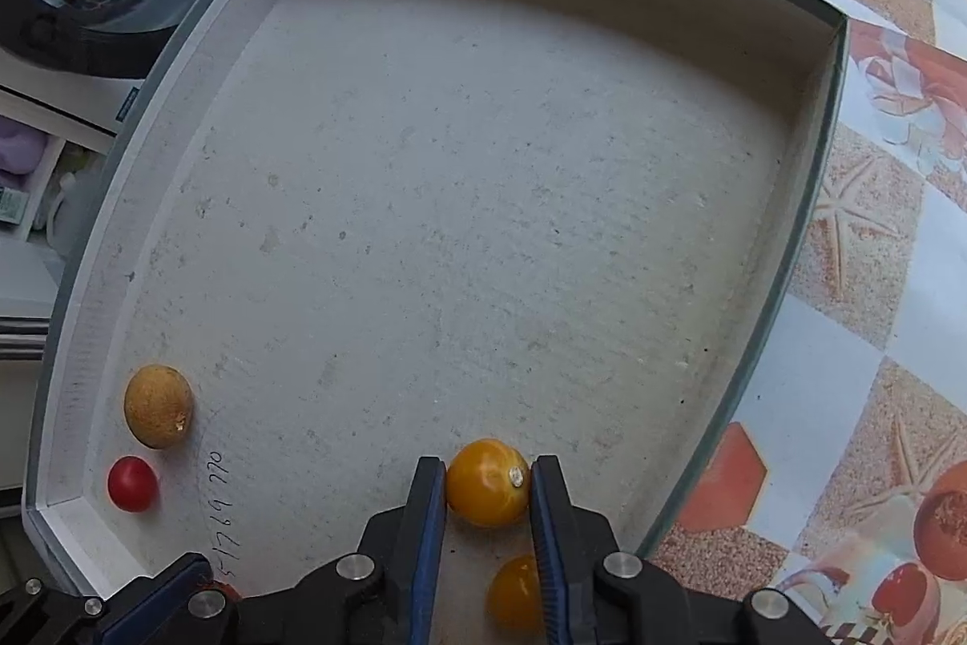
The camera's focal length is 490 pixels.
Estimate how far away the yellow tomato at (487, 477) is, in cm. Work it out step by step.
True span: about 2.2 cm
Edge pixels: (482, 526), (492, 439)
Apparent span = sqrt((492 - 482)^2 + (526 - 439)^2) = 88 px
Distance = focal length * true span / apparent span = 490 * 2.2 / 88 = 12.2 cm
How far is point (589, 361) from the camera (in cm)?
12.6
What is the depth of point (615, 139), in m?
0.126
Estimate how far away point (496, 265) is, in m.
0.132
